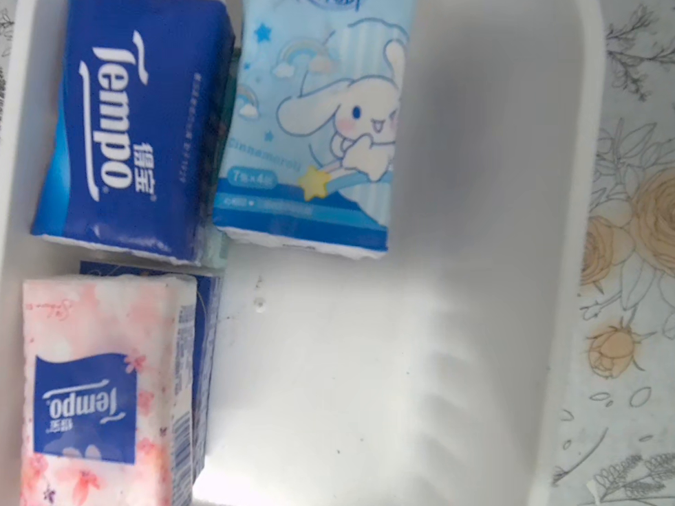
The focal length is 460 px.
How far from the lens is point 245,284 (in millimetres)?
187

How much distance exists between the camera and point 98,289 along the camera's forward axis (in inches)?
4.78

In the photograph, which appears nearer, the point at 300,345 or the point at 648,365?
the point at 300,345

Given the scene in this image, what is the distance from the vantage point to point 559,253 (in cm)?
14.4

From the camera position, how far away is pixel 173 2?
0.422ft

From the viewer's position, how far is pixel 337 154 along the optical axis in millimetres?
135

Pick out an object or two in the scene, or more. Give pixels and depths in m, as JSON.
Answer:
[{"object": "light blue cartoon packet", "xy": [318, 111], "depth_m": 0.133}, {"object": "storage box", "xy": [569, 219], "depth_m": 0.142}, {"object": "pink packet", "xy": [102, 412], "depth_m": 0.119}, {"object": "dark blue packet", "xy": [132, 117], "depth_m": 0.124}]

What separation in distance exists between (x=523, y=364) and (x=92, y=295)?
127mm

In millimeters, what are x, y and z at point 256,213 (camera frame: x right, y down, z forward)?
(-24, -10, 132)

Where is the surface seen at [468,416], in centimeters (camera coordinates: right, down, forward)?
(4.5, 5.7, 18.7)

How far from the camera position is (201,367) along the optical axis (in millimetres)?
157

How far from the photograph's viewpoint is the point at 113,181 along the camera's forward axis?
123 millimetres

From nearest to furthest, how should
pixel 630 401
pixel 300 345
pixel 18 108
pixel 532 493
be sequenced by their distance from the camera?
pixel 18 108, pixel 532 493, pixel 300 345, pixel 630 401

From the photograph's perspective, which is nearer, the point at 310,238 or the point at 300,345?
the point at 310,238

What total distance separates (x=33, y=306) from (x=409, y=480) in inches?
6.17

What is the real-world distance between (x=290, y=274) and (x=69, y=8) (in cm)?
11.6

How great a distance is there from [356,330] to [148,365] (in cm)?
9.4

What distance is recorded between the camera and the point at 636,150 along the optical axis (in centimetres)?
22.0
